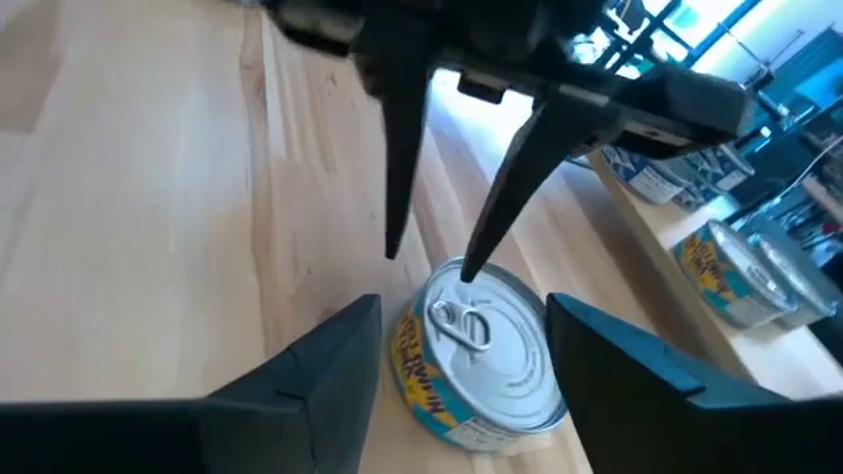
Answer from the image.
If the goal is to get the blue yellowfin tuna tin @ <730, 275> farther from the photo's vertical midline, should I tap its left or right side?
Left.
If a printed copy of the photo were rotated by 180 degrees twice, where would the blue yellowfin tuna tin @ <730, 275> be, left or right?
Right.
